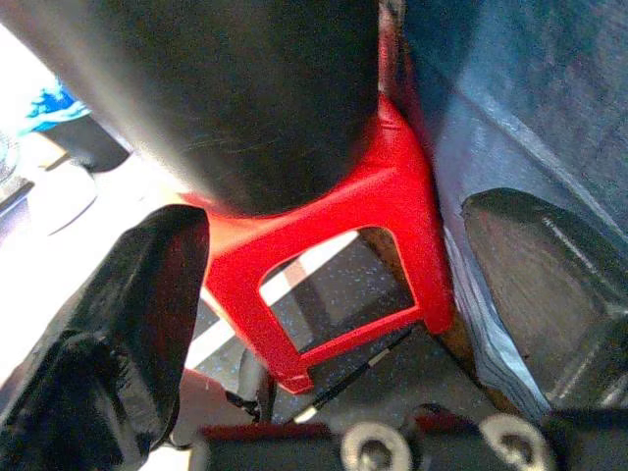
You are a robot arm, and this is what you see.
### Estimate depth: the red stool @ column 334, row 265.
[A] 43.9 inches [B] 30.3 inches
[B]

### What's the camera's distance to the spot at pixel column 384, row 340?
[A] 9.8 inches [B] 26.3 inches [C] 16.0 inches
[B]

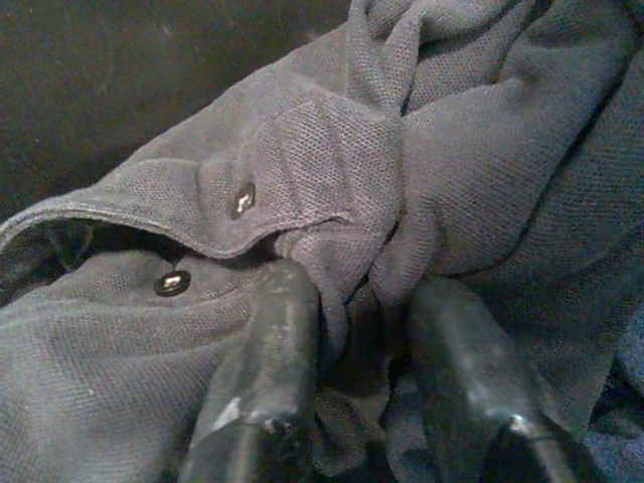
### Estimate depth: the spot at pixel column 137, row 390.
[A] 3.1 inches [B] 5.9 inches
[A]

### What's the camera's distance to the dark polo shirt @ column 332, row 180?
[A] 1.9 inches [B] 6.7 inches [C] 3.6 inches [D] 1.0 inches
[C]

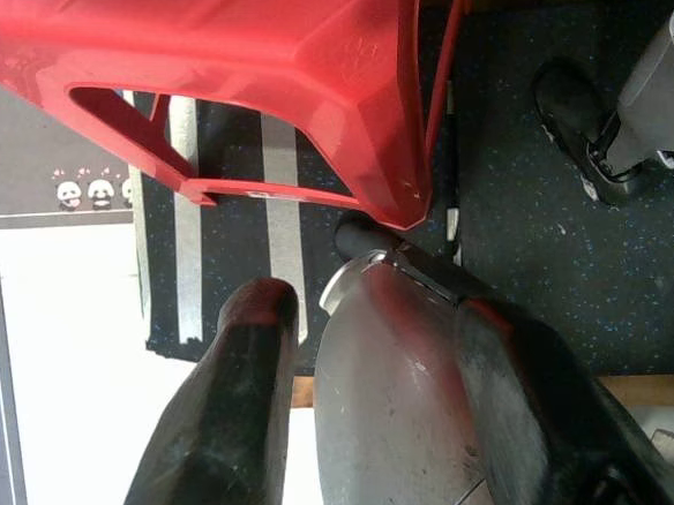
### Estimate depth: the stool @ column 252, row 73.
[A] 32.9 inches [B] 8.2 inches [C] 16.4 inches
[B]

### What's the camera's distance to the spot at pixel column 275, row 4?
[A] 12.6 inches [B] 7.7 inches
[B]

